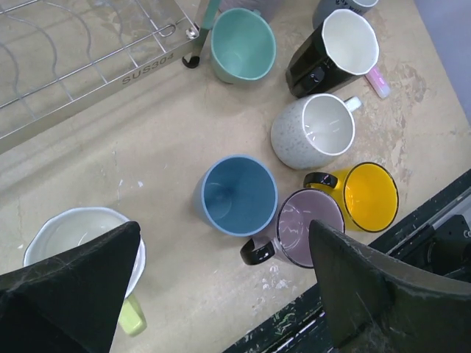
Swiping on a touchscreen showing this image from the green mug seen at (243, 38) straight over to the speckled cup seen at (318, 114), would the swipe go right or left?
Answer:
right
To extend this photo's scene beyond the gripper, continuing away from the speckled cup seen at (318, 114), should I add canvas on the right or left edge?
Answer:
left
